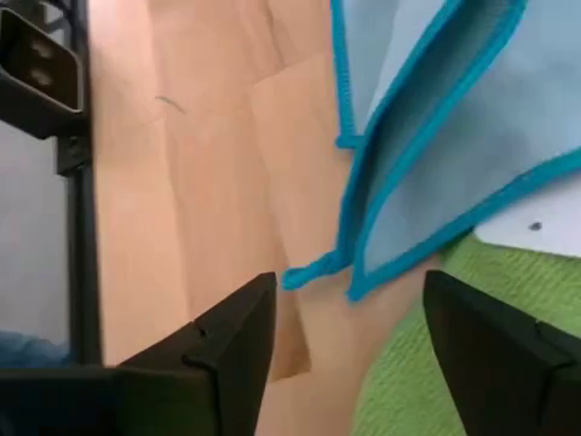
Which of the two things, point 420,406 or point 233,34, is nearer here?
point 420,406

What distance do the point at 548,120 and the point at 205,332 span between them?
122mm

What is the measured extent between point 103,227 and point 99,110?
71 mm

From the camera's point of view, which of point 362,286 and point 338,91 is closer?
point 362,286

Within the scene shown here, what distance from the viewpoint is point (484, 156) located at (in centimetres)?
12.6

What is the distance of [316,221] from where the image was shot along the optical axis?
0.157 meters

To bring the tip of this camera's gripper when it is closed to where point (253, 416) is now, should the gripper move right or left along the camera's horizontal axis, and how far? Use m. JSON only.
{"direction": "left", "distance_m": 0.024}

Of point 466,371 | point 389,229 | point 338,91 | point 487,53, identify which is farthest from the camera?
point 338,91

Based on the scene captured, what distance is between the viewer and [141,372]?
0.040m

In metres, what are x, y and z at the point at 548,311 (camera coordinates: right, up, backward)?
(0.075, -0.027, -0.108)

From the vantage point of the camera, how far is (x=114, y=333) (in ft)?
0.575

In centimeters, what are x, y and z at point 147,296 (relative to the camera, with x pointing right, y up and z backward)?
(-6.3, -3.4, -17.5)

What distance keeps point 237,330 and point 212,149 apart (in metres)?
0.130

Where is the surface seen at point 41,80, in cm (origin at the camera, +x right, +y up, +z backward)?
(-12.2, 6.7, -19.8)

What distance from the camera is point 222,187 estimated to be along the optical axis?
0.179m

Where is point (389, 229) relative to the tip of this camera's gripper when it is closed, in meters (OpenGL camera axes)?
(0.018, 0.015, -0.027)

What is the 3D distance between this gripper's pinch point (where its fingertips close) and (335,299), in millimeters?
38

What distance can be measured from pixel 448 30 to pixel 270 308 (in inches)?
3.86

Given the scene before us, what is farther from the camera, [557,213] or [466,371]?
[557,213]

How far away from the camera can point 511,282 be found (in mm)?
114

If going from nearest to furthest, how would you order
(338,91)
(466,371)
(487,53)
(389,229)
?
(466,371) < (487,53) < (389,229) < (338,91)

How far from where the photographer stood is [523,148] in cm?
12.1

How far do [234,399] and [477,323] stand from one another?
1.91 inches

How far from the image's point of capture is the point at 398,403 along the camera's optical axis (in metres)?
0.119

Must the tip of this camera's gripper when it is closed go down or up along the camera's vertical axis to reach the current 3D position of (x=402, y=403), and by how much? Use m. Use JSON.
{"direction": "down", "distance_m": 0.038}

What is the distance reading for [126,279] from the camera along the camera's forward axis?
182 millimetres

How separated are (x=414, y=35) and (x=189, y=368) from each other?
0.146 metres
